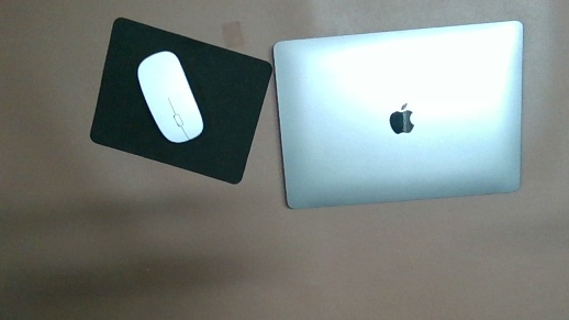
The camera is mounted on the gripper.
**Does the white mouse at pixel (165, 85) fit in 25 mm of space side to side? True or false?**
False.

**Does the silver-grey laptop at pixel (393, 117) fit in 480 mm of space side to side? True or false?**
True.

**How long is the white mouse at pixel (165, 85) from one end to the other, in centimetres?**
11 cm.

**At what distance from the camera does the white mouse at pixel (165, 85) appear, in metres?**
0.52 m.

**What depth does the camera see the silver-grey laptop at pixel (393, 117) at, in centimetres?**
53 cm.

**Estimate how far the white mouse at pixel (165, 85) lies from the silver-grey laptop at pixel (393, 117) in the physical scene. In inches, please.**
11 in.

